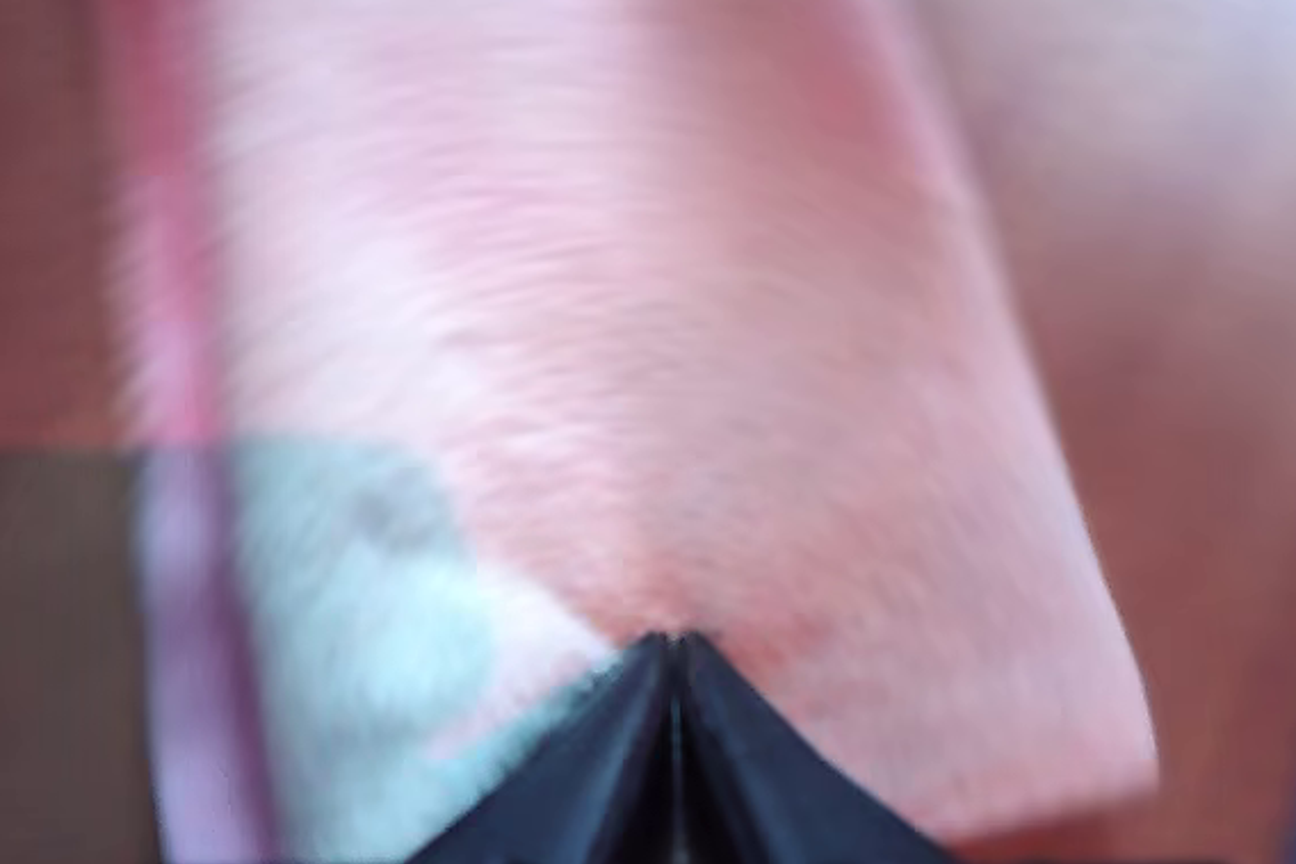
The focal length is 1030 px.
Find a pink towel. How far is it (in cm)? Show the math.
Position in the image: (560, 288)
Opposite edges: (136, 390), (1015, 328)
Size in pixels = √((1015 − 136)² + (390 − 328)²) = 881 px
True size ≈ 12.9 cm
Depth = focal length × true size / size in pixels = 1030 × 12.9 / 881 = 15.1 cm
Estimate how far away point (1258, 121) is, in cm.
20.8
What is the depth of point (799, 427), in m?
0.148
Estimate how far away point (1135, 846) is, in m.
0.145
